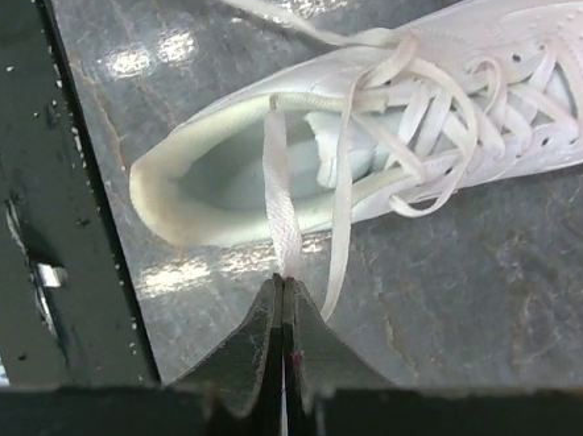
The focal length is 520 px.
Is the point at x=475, y=102 further back in the scene than the point at x=570, y=360? True or false? false
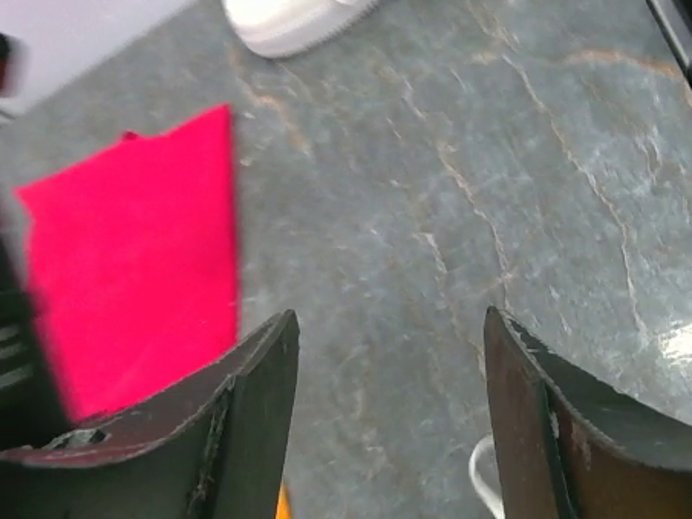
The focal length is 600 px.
Is the point at x=519, y=109 further back in the scene than the point at x=628, y=408? True or false? true
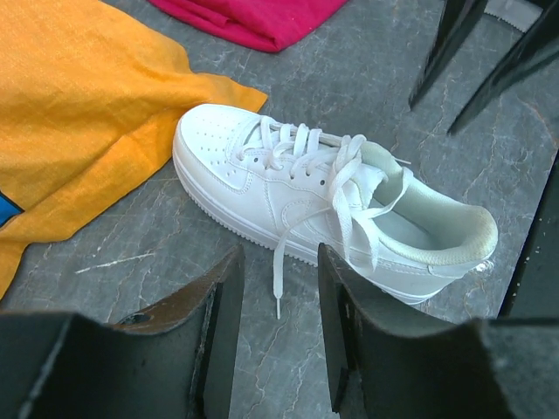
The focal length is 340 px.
Is the point at x=109, y=391 further back in the scene than the point at x=182, y=256? True or false? false
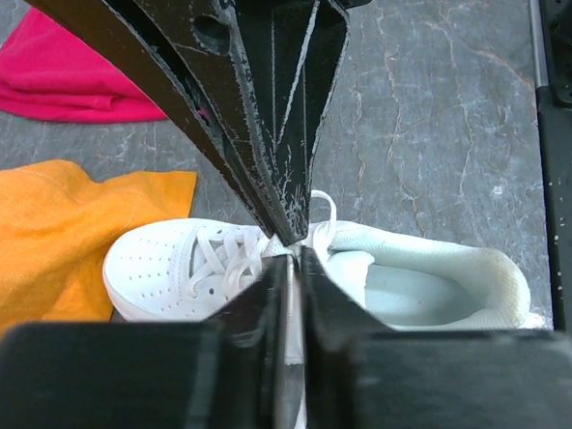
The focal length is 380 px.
Is the point at x=260, y=71 further back in the scene than the point at x=327, y=59? True or false? false
